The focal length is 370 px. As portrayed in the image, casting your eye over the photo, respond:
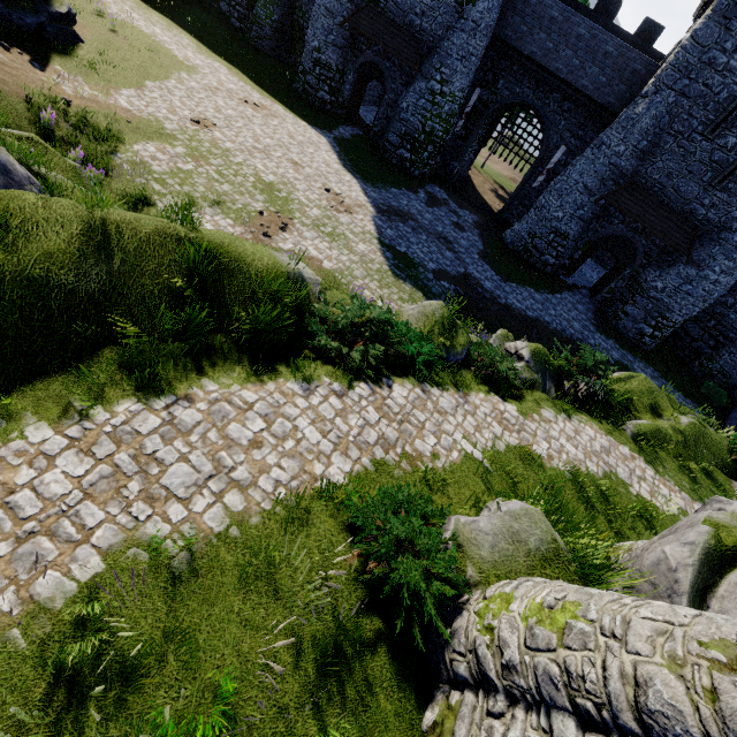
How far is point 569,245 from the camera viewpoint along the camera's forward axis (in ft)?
79.0

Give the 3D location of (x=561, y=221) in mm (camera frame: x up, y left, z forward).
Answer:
(9170, -12047, 23016)

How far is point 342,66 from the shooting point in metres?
25.7

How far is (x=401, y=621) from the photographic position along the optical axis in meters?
4.95

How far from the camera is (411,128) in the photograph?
981 inches

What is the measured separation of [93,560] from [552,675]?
17.5 feet

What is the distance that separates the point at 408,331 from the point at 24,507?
803 cm

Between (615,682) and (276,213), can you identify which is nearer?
(615,682)

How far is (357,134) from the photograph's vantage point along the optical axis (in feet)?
87.2

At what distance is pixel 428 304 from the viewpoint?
11961mm

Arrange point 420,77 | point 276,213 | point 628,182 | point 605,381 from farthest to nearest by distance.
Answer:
point 420,77
point 628,182
point 276,213
point 605,381

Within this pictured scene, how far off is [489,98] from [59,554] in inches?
1248

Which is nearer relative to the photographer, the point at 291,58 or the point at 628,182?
the point at 628,182

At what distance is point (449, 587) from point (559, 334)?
18.3 meters

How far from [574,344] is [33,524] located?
2226 cm

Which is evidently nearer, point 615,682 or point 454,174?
point 615,682

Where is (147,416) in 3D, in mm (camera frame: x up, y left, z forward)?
(-736, 3397, 5676)

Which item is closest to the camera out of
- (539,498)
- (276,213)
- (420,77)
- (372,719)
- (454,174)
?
(372,719)

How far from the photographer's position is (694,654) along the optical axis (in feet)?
10.4

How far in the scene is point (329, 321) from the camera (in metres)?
8.98

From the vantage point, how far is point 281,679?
174 inches

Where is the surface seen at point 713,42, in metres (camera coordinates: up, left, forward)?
(15.27, -16.13, 17.23)

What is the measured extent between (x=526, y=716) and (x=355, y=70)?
1288 inches
